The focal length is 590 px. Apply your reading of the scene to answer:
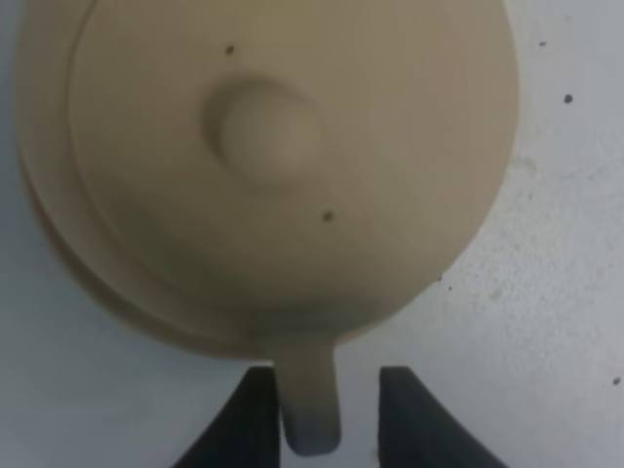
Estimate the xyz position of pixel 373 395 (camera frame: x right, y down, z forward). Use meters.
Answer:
(0.018, 0.047, 0.169)

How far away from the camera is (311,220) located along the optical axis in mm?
117

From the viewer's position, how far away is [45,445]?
0.539 feet

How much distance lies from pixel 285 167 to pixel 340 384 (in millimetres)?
79

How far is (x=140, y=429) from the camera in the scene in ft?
0.544

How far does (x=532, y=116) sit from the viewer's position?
0.498 feet

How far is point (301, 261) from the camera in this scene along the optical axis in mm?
118

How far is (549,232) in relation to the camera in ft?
0.527

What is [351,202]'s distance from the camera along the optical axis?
0.385 ft

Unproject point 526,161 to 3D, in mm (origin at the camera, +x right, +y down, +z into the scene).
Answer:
(56, -18, 155)

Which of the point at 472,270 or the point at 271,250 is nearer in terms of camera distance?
the point at 271,250

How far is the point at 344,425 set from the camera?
171mm

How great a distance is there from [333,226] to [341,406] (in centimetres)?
7.3

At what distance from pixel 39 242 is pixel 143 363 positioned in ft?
0.136

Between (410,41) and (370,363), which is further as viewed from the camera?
(370,363)

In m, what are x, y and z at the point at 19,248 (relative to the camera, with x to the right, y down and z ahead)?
(-0.073, 0.004, 0.150)

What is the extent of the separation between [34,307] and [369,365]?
3.55 inches

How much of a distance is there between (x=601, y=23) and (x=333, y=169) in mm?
83

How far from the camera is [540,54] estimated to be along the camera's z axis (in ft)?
0.485

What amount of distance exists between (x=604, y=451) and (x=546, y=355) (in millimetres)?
40
